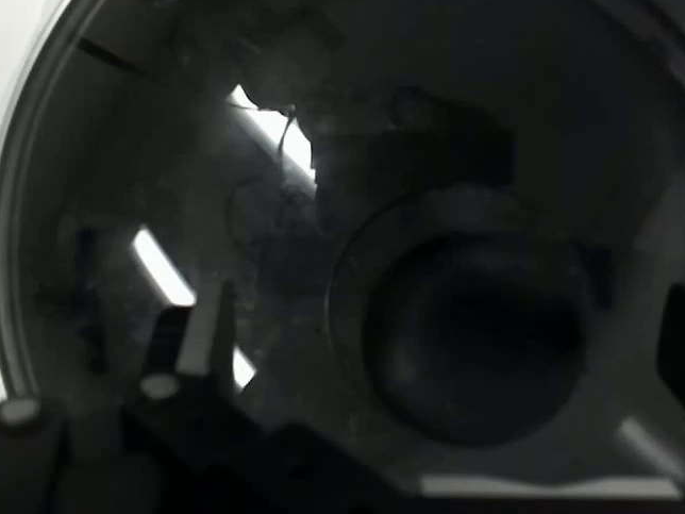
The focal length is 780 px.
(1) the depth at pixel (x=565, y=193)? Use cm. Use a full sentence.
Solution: The range from the camera to pixel (x=565, y=193) is 29.5cm.
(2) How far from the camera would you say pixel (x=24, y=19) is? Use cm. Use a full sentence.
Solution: The z-distance from the camera to pixel (x=24, y=19) is 29.5cm.
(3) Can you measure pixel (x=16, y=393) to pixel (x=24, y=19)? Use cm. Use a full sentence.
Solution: The distance from pixel (x=16, y=393) to pixel (x=24, y=19) is 15.9cm.
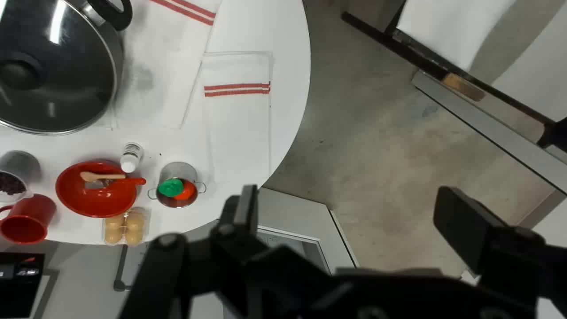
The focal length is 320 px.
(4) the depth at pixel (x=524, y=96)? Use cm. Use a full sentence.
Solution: The range from the camera to pixel (x=524, y=96) is 96.7cm.
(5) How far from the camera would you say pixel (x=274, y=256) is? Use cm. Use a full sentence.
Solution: The z-distance from the camera to pixel (x=274, y=256) is 9.4cm.
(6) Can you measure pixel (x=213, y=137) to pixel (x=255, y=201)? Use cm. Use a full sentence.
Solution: The distance from pixel (x=213, y=137) to pixel (x=255, y=201) is 62.4cm.
